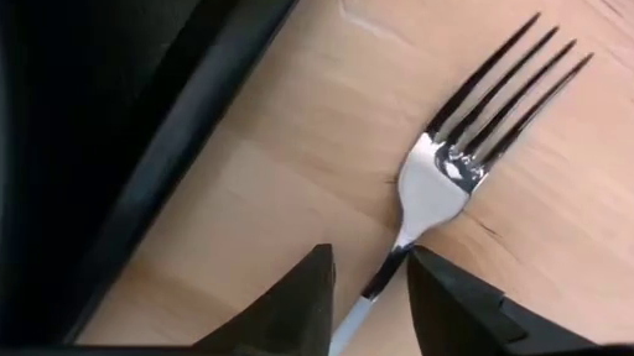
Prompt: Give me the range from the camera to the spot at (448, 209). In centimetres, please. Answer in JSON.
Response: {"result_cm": 9.9}

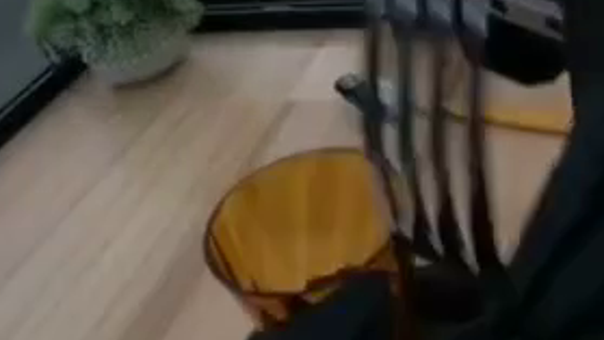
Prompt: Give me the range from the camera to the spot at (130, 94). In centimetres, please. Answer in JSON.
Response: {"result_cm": 70.8}

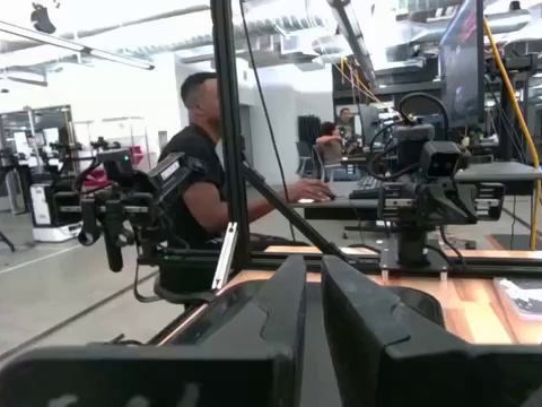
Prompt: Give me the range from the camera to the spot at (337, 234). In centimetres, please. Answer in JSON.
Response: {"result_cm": 107.5}

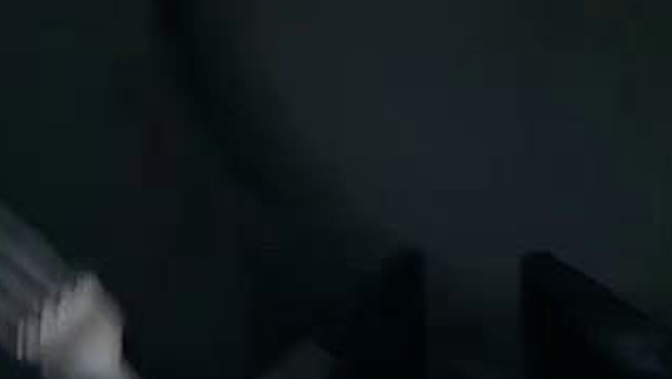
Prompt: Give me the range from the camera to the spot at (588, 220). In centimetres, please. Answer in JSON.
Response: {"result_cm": 19.5}

